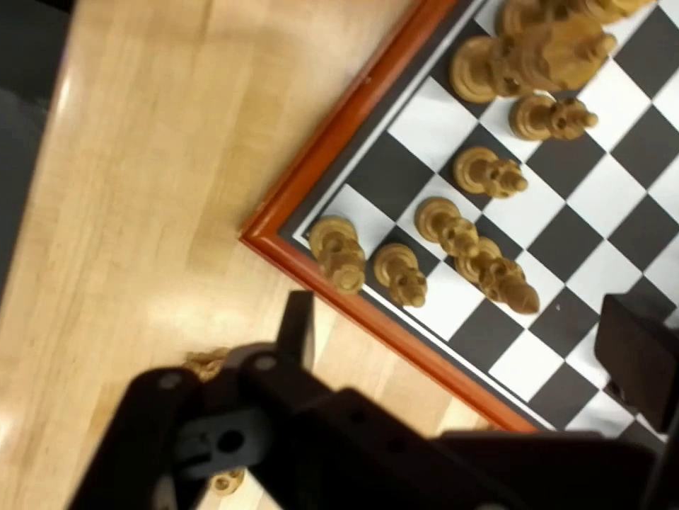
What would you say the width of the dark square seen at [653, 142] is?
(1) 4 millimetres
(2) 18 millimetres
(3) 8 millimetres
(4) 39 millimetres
4
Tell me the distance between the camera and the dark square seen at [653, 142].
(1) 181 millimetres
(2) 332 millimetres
2
